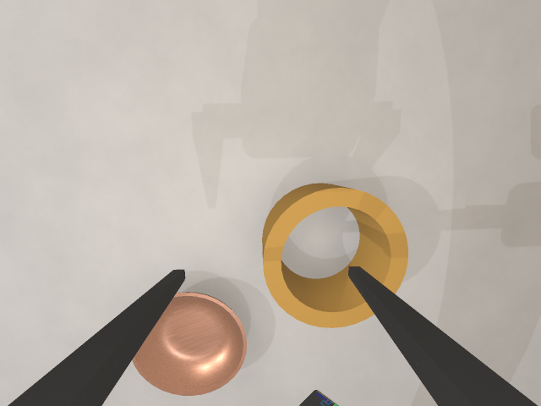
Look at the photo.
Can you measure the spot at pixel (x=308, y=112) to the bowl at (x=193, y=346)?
0.232 m

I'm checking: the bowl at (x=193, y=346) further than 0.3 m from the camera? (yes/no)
No.

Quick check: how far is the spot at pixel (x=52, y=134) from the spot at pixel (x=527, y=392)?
It's about 0.519 m.

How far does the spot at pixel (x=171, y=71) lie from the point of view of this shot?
0.170 m.

